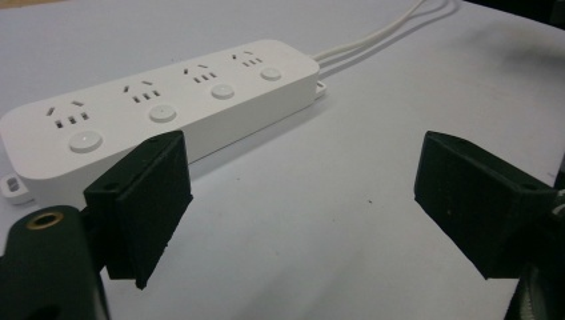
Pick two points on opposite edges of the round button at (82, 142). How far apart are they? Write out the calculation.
Real size ≈ 1.5 cm
Endpoints: (69, 142), (101, 142)
Size in the image = 101 − 69 = 32 px
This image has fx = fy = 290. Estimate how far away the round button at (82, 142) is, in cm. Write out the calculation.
Distance from the camera = focal length × real size ÷ size in the image = 290 × 1.5 ÷ 32 = 13.6 cm
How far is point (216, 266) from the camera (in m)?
0.14
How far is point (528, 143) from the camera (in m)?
0.24
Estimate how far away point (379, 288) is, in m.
0.14
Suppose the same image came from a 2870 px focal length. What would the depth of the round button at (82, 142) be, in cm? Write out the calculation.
Distance from the camera = focal length × real size ÷ size in the image = 2870 × 1.5 ÷ 32 = 134.5 cm
